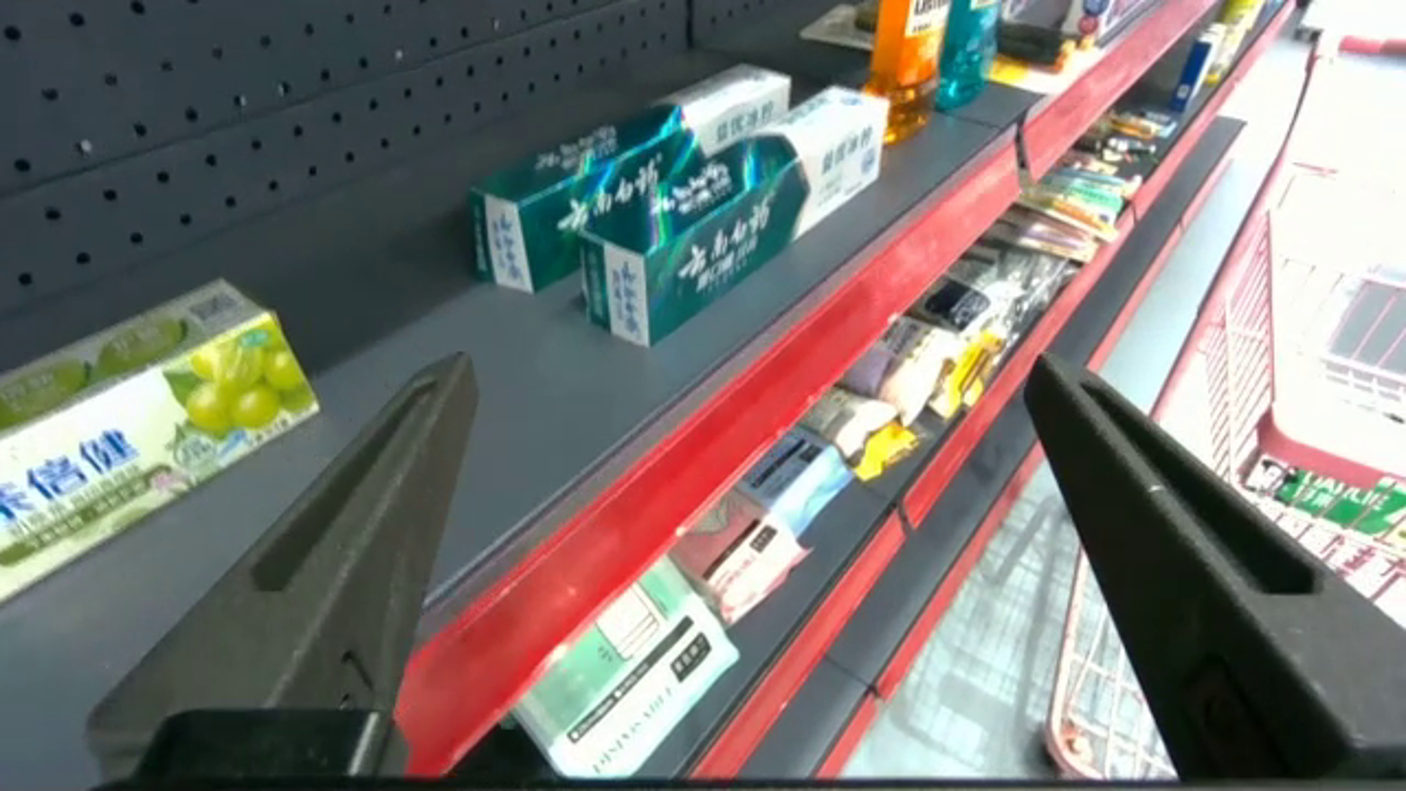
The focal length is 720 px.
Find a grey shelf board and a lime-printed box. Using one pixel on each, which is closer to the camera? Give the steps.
Grey shelf board: at (354, 260), depth ~ 39.0 cm
Lime-printed box: at (148, 405), depth ~ 25.0 cm
Comparison: 25.0 < 39.0
Closer: lime-printed box
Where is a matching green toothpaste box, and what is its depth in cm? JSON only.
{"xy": [598, 174], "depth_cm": 35.6}
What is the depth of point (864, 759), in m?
1.085
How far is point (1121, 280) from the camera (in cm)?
176.7
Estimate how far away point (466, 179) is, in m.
0.457
